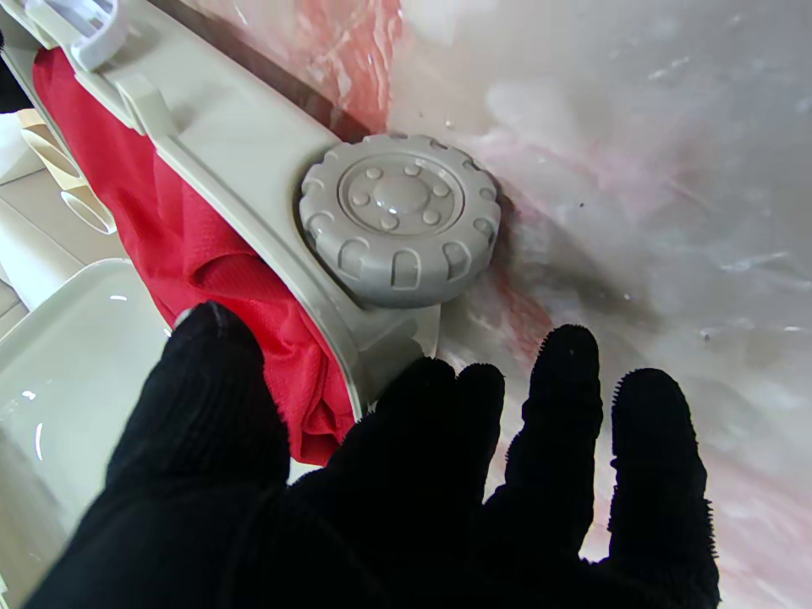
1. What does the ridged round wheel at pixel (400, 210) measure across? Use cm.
about 5.1 centimeters
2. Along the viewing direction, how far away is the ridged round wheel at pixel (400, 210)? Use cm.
about 11.7 centimeters
